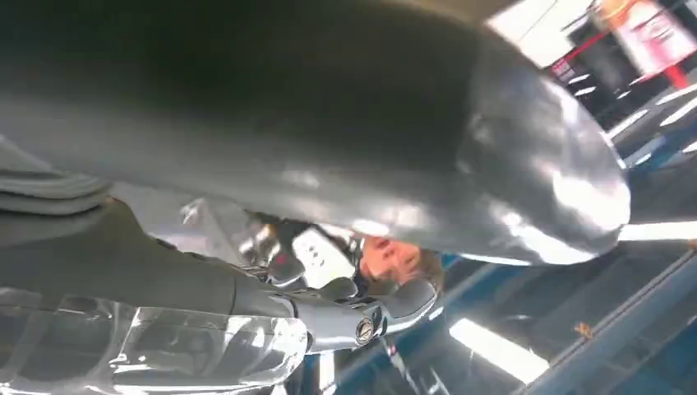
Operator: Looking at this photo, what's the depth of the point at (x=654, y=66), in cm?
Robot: 66.9 centimetres
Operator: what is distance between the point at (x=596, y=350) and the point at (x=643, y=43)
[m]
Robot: 2.053 metres
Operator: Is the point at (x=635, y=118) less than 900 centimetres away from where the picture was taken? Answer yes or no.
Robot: yes
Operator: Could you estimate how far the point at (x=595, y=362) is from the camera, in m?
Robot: 2.066 metres
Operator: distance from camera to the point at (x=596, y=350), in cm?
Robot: 207.9 centimetres
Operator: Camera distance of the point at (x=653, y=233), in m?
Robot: 2.886 metres
